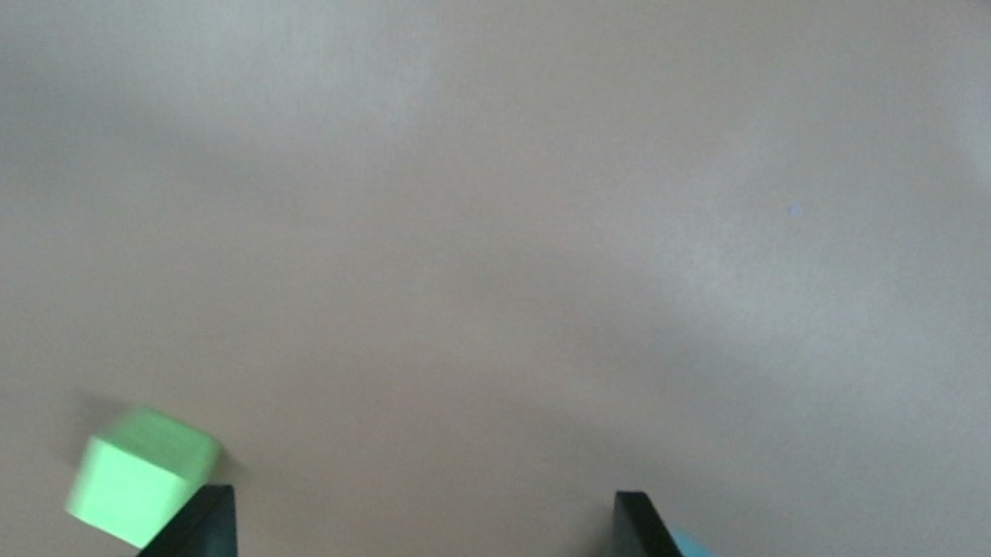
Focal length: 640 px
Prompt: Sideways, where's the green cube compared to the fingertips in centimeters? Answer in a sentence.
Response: The sideways correction needed to align the end effector with the green cube is 19.9 cm left.

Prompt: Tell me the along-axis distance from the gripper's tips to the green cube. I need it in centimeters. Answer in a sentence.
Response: The along-axis distance from the fingertips to the green cube works out to 24.7 cm.

